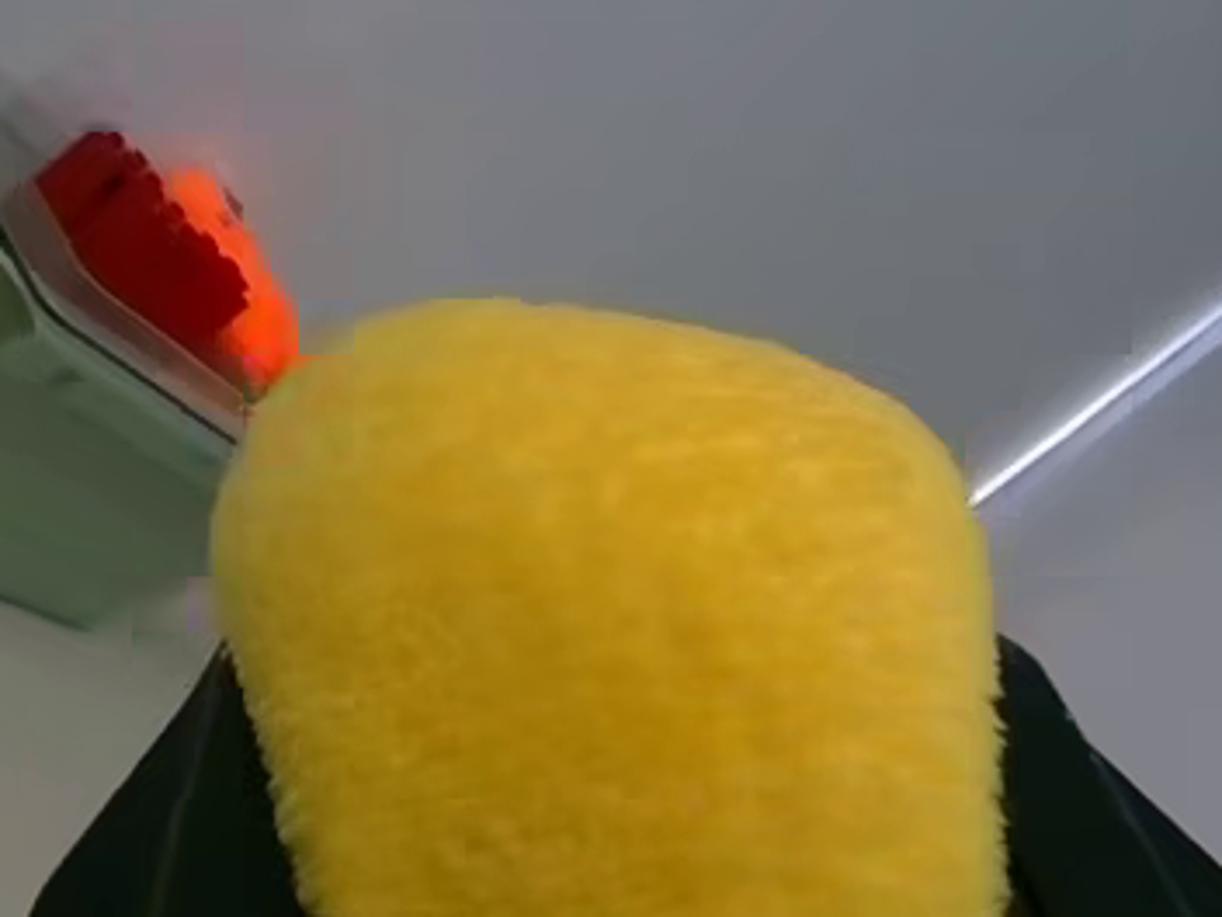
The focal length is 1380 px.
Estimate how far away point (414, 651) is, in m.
0.067
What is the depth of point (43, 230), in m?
0.535
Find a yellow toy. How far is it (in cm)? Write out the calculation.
Pixel: (609, 606)
Edge pixels: (294, 854), (997, 809)
Apparent size = sqrt((997 - 294)^2 + (854 - 809)^2) = 704 px
Actual size ≈ 3.4 cm
Distance from the camera = focal length * actual size / apparent size = 1380 * 3.4 / 704 = 6.7 cm
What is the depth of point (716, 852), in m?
0.062
